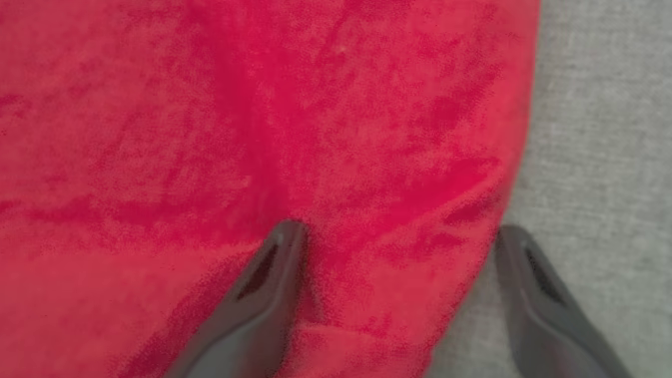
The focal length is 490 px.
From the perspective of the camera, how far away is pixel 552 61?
108mm

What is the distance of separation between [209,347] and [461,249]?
1.85 inches

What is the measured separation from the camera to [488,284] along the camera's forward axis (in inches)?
3.52

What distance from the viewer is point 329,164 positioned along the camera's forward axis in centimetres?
10.5

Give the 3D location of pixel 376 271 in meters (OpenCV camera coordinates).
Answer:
(0.008, 0.016, 0.093)

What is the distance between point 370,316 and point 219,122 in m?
0.06

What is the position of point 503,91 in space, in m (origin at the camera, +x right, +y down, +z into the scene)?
(0.035, -0.021, 0.099)

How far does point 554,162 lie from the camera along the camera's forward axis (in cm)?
9.5

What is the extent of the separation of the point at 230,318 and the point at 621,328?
0.217 ft

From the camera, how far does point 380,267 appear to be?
0.09 m

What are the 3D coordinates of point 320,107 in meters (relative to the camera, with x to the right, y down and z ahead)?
(-0.003, -0.018, 0.109)

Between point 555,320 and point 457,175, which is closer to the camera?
point 555,320

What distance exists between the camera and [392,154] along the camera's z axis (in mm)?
101

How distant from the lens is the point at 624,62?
4.04 inches

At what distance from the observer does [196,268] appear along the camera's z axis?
0.10 m

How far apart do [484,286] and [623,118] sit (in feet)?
0.15

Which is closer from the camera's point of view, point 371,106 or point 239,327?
point 239,327

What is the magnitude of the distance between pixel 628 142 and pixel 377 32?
0.190 ft

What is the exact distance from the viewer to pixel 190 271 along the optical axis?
102 mm

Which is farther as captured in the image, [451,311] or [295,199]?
[295,199]

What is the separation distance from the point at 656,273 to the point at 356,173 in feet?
0.20
